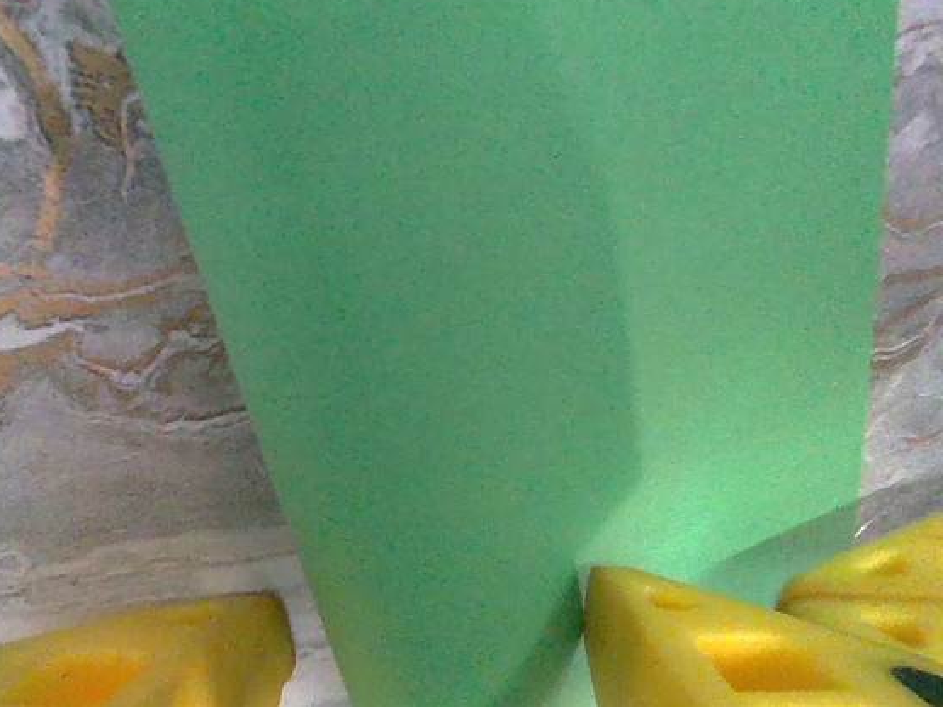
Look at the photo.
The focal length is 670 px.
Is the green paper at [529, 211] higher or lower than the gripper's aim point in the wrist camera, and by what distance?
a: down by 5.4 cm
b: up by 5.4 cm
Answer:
b
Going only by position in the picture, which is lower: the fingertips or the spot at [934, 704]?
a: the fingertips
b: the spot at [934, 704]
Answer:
b
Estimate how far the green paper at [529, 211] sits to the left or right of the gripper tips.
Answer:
Right by 1.2 cm.
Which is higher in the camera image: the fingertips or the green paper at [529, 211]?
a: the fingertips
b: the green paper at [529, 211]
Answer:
b
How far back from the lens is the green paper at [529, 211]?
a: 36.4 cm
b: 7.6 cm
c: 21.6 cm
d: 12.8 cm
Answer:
b
